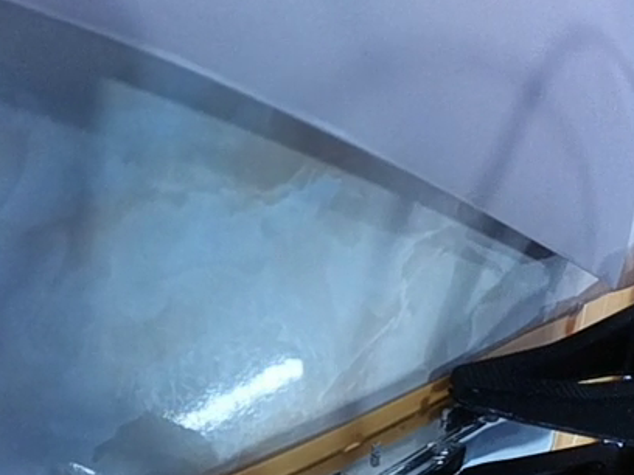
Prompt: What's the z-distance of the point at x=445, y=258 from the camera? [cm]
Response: Roughly 13.1 cm.

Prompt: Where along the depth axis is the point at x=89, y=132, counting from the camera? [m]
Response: 0.070 m or so.

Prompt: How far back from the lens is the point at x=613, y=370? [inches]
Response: Depth: 5.7 in.

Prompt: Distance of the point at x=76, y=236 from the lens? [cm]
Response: Roughly 7.2 cm.

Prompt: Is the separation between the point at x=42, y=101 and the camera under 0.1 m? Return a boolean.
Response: true

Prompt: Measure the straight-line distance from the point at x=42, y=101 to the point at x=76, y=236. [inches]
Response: ~0.8 in

